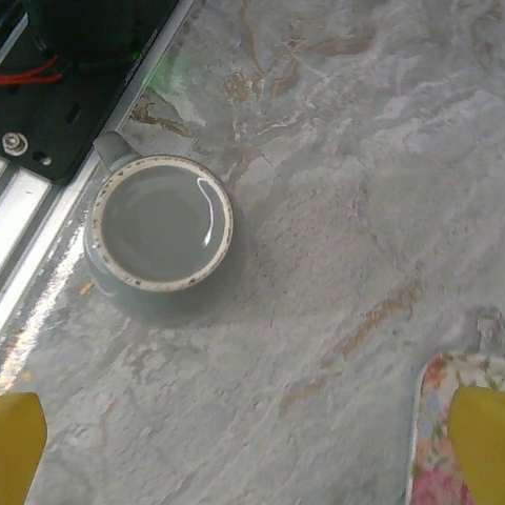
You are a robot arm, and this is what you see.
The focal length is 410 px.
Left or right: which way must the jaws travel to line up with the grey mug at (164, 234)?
left
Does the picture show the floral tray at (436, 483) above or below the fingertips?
below
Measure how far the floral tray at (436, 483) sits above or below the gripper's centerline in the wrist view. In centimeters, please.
16 down
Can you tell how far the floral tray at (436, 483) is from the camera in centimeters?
25
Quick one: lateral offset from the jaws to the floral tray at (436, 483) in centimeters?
12 right
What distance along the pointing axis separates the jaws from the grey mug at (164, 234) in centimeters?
7
